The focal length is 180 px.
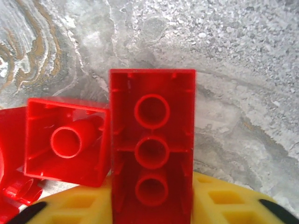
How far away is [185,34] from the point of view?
0.085 m

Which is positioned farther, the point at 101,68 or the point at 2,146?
the point at 101,68

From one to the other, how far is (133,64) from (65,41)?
0.035m

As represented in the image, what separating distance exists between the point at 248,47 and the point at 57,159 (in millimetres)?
100

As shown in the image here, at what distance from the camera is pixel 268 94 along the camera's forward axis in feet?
0.284

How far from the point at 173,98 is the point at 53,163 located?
2.29 inches

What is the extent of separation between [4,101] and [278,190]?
148 mm

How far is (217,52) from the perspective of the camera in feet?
0.281

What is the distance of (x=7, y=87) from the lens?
0.305 ft

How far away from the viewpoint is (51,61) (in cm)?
9.0

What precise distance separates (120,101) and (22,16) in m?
0.067

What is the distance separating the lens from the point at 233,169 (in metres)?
0.092

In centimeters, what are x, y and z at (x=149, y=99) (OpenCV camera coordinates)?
(0.0, -0.6, 7.9)

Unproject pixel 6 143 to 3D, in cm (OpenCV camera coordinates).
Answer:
(-5.3, 1.1, 6.6)

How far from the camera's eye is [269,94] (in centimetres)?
8.7

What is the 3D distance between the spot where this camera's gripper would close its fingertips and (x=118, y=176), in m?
0.024

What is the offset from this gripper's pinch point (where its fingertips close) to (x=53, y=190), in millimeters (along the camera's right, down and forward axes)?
(-54, 8, 6)

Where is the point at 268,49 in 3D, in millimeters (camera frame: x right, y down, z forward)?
(55, -29, 84)

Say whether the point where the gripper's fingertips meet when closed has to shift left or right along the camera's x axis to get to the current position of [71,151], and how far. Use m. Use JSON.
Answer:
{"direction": "left", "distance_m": 0.033}

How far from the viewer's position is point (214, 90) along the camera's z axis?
8.8cm

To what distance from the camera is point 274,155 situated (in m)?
0.090

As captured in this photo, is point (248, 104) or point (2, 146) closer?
point (2, 146)

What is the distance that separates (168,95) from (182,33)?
31 mm

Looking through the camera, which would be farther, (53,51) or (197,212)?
(53,51)
